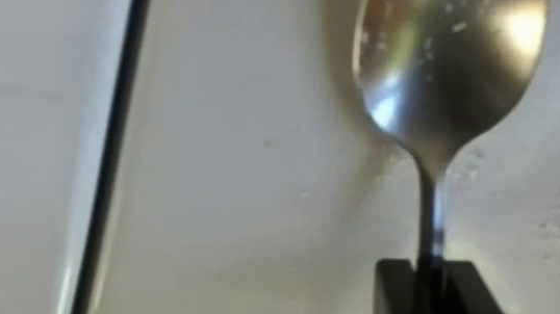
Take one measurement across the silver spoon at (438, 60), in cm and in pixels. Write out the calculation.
Actual span ≈ 3.6 cm
Edge pixels: (357, 23), (520, 99)
Apparent span = √((520 − 357)² + (99 − 23)²) = 180 px
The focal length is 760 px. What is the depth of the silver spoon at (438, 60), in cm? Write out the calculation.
Depth = focal length × actual span / apparent span = 760 × 3.6 / 180 = 15.2 cm
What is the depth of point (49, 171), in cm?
15.1
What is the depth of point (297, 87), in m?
0.153
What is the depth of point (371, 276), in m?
0.183
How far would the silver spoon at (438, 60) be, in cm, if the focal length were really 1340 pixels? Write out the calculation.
Depth = focal length × actual span / apparent span = 1340 × 3.6 / 180 = 26.8 cm
